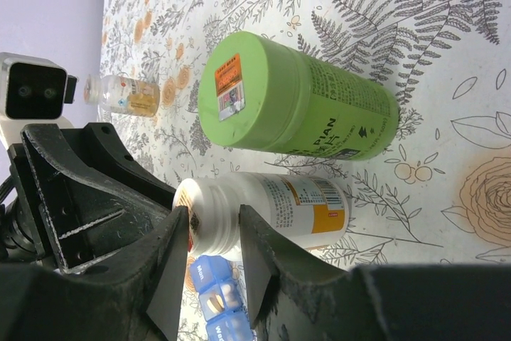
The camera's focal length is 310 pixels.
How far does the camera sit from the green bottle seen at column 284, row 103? About 12.2 centimeters
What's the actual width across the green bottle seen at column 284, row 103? About 4.4 centimeters
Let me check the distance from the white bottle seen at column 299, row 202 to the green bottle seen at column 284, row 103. About 7.2 centimeters
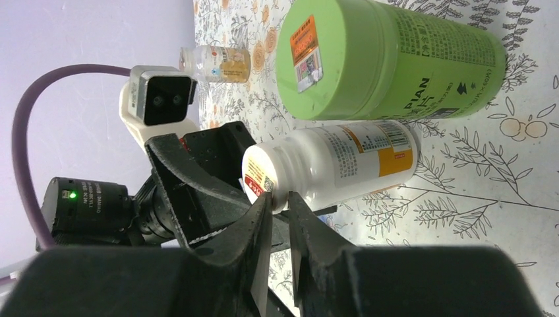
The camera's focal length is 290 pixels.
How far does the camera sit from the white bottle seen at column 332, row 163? About 15.4 centimeters
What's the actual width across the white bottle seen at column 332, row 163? About 4.5 centimeters
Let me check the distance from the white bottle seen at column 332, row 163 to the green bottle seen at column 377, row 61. About 6.6 centimeters
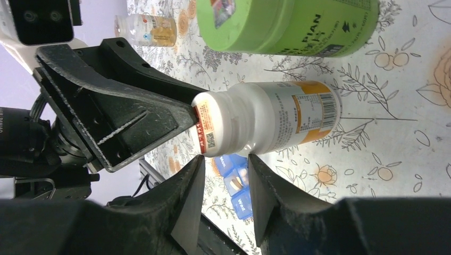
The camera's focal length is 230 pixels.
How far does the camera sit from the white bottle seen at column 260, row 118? About 13.9 centimeters
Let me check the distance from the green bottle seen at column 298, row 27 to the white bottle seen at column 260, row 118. About 5.3 centimeters
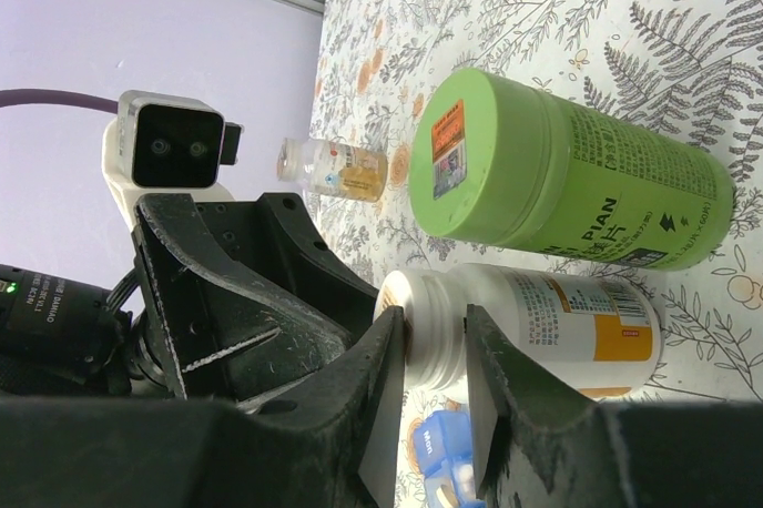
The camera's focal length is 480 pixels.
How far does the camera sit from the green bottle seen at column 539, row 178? About 12.7 centimeters
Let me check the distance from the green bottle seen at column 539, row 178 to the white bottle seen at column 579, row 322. About 6.7 centimeters
